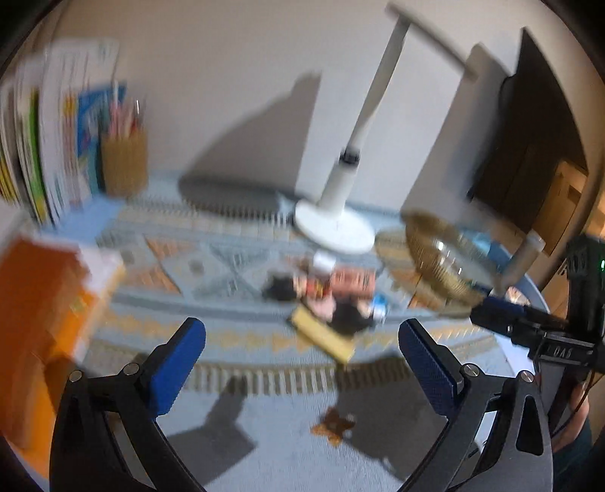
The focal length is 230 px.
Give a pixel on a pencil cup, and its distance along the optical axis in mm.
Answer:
[125,159], 289 mm

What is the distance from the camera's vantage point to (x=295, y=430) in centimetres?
16.2

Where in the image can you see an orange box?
(41, 302)

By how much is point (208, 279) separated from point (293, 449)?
20.9 cm

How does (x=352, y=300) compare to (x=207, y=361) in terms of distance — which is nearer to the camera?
(x=207, y=361)

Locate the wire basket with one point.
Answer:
(442,257)

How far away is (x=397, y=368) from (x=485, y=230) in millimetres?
705

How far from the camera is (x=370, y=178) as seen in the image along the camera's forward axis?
485mm

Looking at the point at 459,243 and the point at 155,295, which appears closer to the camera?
the point at 155,295

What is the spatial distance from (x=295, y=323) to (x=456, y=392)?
211 millimetres

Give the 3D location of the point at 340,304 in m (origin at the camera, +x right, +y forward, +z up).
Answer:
(0.049, 0.276, -0.063)

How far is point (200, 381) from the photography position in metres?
0.172

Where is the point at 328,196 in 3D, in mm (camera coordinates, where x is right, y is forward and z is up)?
(53, 422, 104)

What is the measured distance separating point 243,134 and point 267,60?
15.3 centimetres

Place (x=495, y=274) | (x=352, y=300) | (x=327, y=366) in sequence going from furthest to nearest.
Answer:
(x=495, y=274) → (x=352, y=300) → (x=327, y=366)

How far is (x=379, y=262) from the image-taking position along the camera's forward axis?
39.8 centimetres

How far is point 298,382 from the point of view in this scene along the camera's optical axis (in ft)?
0.658

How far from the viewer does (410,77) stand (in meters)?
0.331

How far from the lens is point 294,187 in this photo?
1.579 feet

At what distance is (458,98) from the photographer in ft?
1.159
